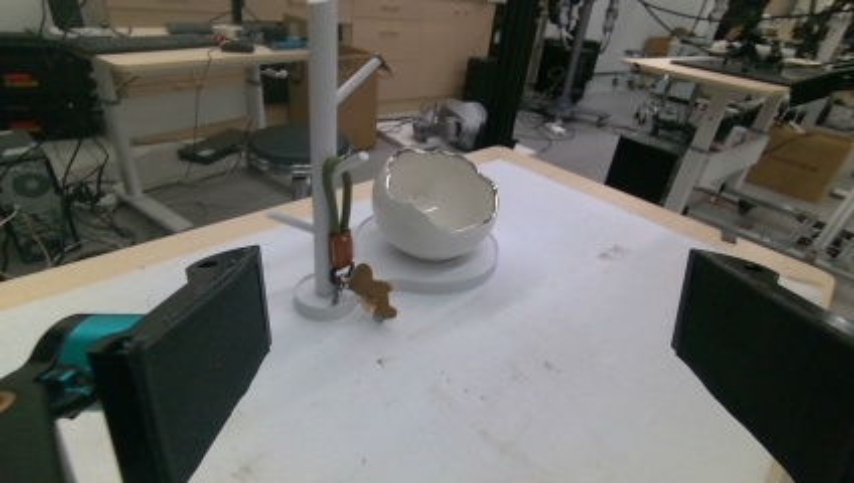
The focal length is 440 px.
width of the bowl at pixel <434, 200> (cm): 13
